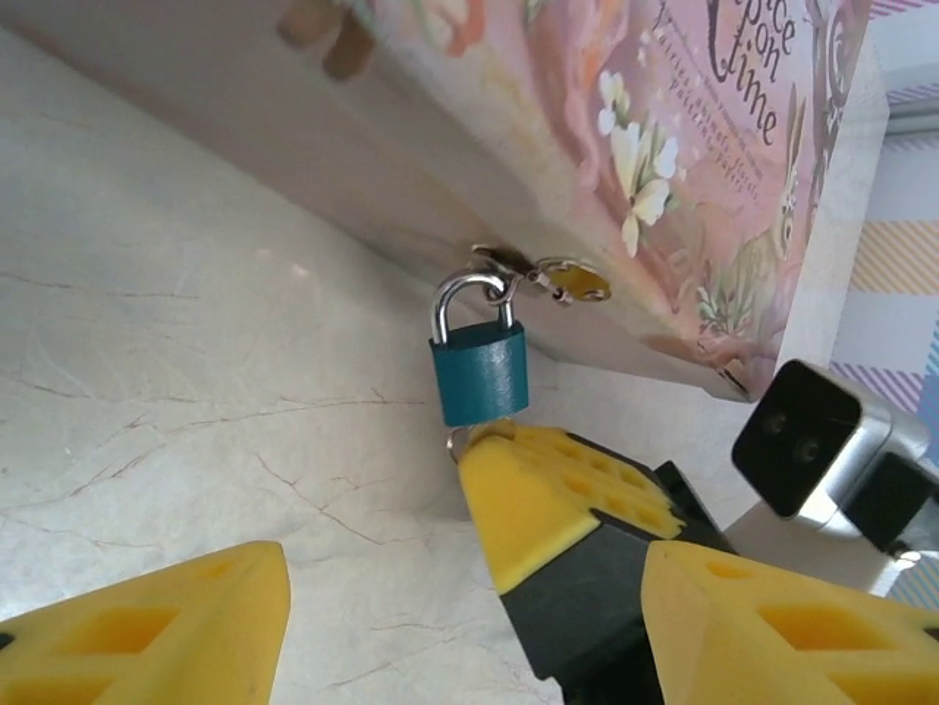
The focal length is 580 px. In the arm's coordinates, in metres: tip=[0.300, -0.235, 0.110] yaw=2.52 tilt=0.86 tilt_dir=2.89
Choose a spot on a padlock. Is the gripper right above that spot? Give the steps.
Padlock: pixel (480, 360)
Where the gripper would land: (214, 448)
Gap right in the image ≈ 0.044 m
Gap up in the image ≈ 0.024 m
Image right, in the arm's axes = (cos(yaw), sin(yaw)) = (cos(2.52), sin(2.52)) = (-0.813, 0.582)
Image up, in the arm's axes = (-sin(yaw), cos(yaw)) = (-0.582, -0.813)
Move = gap right × image right + gap up × image up = 0.044 × (-0.813, 0.582) + 0.024 × (-0.582, -0.813) = (-0.050, 0.006) m
Target = tip + move = (0.300, -0.235) + (-0.050, 0.006) = (0.250, -0.229) m
Distance to move = √((-0.050)² + 0.006²) = 0.050 m
Lined up (within 0.02 m)? 0.050 ≥ 0.02, so no
